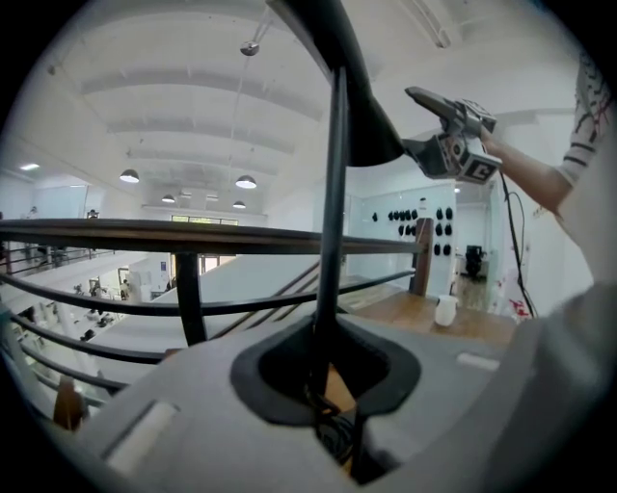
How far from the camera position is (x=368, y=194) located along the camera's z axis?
414.1 centimetres

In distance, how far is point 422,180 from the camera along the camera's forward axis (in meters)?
2.73

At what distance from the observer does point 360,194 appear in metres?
4.38

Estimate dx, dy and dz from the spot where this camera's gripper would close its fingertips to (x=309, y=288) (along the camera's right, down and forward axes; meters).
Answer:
(-0.079, 0.666, 2.183)

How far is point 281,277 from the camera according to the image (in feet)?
6.82

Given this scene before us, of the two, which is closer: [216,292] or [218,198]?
[216,292]

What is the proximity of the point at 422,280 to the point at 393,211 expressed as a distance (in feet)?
8.99

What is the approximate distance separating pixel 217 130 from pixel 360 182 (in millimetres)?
4475

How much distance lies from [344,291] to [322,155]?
3136 millimetres

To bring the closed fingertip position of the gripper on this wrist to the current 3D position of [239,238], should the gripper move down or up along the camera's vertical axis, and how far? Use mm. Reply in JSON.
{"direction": "up", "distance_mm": 69}

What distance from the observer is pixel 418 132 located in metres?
1.19

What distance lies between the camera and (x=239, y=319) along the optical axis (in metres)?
1.73

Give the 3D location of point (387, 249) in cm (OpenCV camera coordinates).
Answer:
(40.3, 3.2, 75.7)

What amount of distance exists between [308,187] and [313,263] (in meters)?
2.21

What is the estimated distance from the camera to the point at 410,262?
3194 mm

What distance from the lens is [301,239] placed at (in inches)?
18.06

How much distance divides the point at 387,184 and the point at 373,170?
2.231 ft

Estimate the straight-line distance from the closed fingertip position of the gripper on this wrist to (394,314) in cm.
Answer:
56.0

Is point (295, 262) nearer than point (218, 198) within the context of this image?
Yes

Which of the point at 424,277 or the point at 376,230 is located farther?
the point at 376,230

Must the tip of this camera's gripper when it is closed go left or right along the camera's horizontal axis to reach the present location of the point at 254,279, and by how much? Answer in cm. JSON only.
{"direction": "left", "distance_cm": 83.6}

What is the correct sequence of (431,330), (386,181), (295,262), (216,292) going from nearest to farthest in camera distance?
(431,330) < (216,292) < (295,262) < (386,181)

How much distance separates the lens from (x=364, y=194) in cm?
426.4

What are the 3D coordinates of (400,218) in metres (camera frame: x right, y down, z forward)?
(2.154, -0.654, 3.296)

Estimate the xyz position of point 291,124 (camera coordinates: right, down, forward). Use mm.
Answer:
(-570, -3006, 3015)

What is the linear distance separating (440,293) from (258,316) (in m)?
3.54

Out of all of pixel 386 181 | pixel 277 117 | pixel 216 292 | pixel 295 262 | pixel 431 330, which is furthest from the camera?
pixel 386 181
